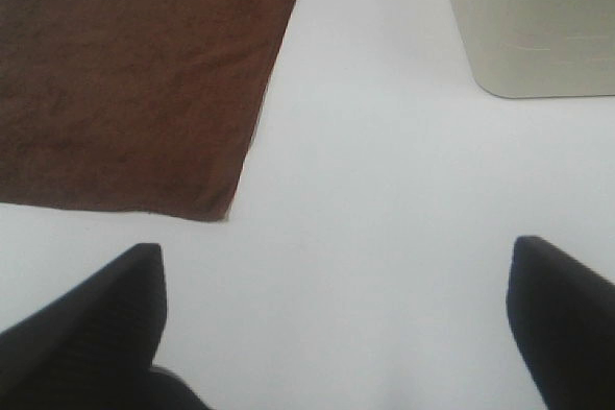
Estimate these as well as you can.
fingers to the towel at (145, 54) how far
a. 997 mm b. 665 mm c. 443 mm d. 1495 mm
c. 443 mm
